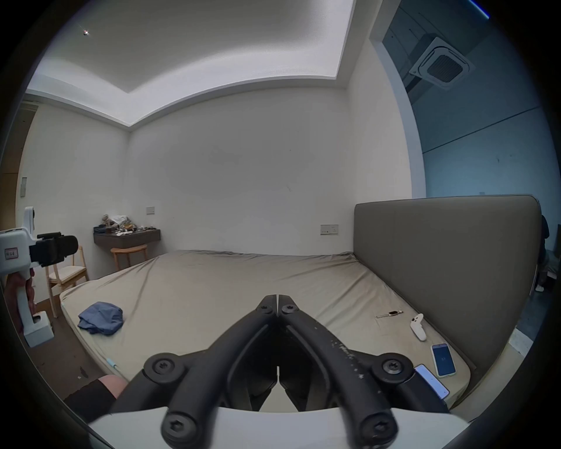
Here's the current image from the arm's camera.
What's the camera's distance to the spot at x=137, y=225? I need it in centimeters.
181 centimeters
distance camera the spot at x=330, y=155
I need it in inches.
59 inches
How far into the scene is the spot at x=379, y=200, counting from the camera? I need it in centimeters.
107 centimeters
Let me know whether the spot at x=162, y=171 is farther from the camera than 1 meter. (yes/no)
yes
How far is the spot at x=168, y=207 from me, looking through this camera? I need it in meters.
1.72 meters
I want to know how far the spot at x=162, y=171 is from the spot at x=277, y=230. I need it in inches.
65 inches
